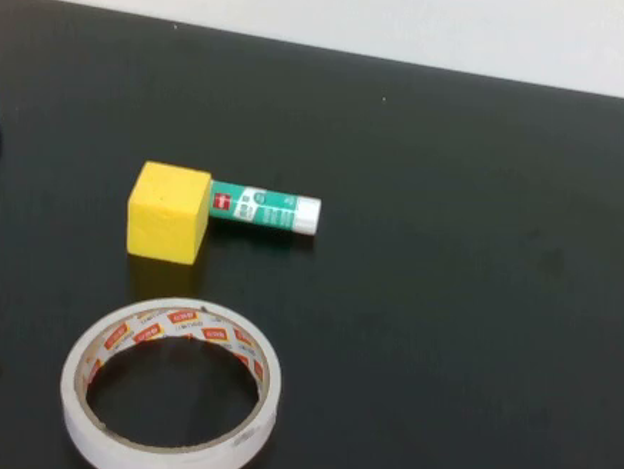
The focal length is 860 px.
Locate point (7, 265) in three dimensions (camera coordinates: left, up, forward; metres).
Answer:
(0.151, -0.015, 0.437)

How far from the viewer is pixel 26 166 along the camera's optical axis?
0.496 metres

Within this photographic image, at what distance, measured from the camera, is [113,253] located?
0.454 metres

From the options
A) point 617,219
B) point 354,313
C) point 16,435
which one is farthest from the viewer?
point 617,219

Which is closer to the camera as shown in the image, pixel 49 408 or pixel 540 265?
pixel 49 408

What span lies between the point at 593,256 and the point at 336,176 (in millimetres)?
162

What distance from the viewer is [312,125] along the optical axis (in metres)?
0.572

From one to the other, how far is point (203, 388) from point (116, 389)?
38 millimetres

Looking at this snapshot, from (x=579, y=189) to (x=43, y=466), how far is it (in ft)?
1.217

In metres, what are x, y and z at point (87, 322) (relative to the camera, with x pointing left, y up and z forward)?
(0.106, -0.042, 0.415)

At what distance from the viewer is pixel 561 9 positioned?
2.033ft

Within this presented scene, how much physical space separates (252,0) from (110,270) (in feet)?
0.903

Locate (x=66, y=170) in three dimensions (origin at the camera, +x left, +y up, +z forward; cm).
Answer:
(13.9, 3.6, 49.9)

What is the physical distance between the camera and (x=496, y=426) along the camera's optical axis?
40.3 centimetres

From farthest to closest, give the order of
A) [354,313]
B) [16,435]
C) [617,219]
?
1. [617,219]
2. [354,313]
3. [16,435]

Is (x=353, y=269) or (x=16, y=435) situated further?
(x=353, y=269)

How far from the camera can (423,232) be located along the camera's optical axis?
0.504 metres

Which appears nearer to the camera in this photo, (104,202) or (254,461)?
(254,461)

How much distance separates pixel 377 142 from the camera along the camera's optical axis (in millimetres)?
567

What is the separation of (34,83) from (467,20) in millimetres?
304

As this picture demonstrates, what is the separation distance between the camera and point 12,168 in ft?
1.617

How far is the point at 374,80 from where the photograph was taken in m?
0.625

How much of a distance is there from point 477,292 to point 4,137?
286 mm
